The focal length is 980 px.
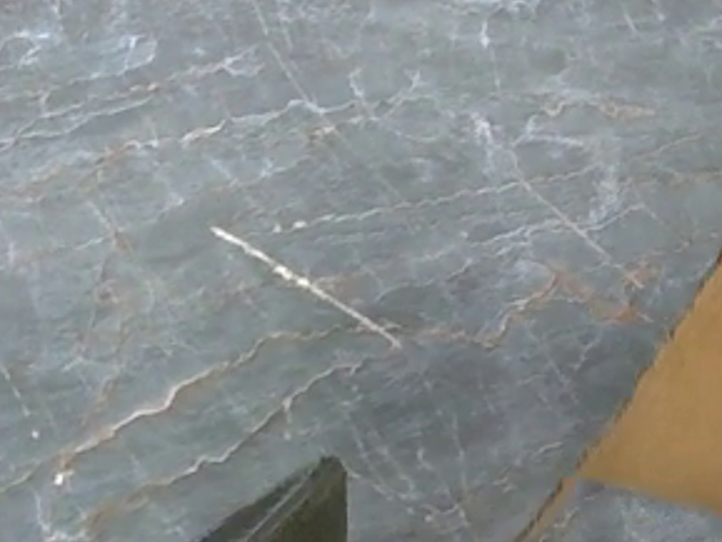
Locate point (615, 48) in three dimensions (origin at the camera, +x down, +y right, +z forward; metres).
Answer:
(-0.086, 0.098, 0.375)

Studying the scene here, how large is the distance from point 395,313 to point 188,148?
0.274ft

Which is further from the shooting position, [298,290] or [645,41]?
[645,41]

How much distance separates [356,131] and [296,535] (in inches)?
9.18

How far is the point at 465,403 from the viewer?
30.1 cm

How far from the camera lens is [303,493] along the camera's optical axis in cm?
12.8

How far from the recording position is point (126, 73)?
338mm

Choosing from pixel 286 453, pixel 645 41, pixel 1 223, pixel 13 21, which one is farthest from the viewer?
pixel 645 41

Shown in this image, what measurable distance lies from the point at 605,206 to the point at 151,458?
0.566 ft

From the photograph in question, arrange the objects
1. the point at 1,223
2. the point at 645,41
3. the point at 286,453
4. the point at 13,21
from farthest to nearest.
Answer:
the point at 645,41, the point at 13,21, the point at 1,223, the point at 286,453

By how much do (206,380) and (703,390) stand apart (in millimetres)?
142

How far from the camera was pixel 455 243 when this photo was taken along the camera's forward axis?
0.326m

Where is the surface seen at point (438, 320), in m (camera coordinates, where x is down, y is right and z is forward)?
(0.016, 0.025, 0.312)

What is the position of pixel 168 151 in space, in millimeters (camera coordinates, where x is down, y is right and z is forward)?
(-37, -58, 327)

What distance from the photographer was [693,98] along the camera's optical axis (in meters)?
0.370

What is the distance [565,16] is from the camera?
1.241 ft

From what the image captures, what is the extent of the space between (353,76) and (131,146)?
7.8cm

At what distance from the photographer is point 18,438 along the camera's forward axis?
280 mm

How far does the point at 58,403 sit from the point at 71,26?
0.128m

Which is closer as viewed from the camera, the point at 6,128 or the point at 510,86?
the point at 6,128

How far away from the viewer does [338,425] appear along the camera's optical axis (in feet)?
0.960

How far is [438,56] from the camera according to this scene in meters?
0.360

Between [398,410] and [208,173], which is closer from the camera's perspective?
[398,410]
